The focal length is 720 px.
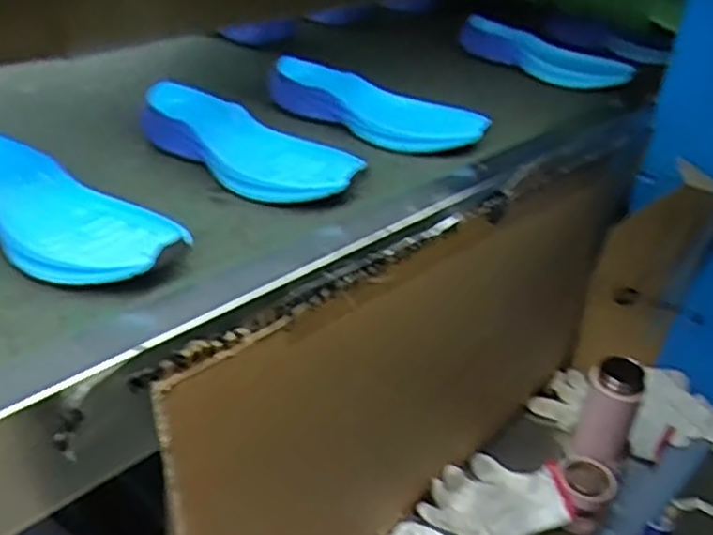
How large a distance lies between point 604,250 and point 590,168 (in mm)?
210

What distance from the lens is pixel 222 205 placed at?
650 millimetres

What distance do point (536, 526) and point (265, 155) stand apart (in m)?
0.53

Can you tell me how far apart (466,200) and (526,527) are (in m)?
0.40

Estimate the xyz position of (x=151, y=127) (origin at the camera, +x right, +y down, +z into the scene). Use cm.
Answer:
(-21.0, -14.4, 73.9)

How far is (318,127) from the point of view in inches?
33.20

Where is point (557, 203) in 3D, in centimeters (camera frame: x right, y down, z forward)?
(23.7, -7.6, 84.9)

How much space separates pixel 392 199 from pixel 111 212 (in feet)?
0.81

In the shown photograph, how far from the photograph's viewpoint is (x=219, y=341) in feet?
1.69

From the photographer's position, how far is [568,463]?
0.94 m

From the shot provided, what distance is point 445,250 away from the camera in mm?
696

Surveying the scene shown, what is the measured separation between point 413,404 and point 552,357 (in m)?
0.30

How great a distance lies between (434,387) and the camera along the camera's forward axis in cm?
94.1

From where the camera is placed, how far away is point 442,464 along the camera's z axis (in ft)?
3.07

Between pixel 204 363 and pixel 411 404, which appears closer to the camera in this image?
pixel 204 363

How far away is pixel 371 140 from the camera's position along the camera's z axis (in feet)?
2.61

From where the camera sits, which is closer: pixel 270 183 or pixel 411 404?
pixel 270 183

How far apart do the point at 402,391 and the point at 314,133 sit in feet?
1.09

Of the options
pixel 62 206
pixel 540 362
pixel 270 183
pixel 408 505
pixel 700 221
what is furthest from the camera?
pixel 540 362

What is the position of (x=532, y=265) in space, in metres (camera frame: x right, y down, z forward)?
(0.222, -0.003, 0.909)

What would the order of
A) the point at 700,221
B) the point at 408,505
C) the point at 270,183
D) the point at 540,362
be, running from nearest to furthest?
the point at 270,183
the point at 408,505
the point at 700,221
the point at 540,362

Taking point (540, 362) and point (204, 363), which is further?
point (540, 362)

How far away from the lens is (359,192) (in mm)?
661
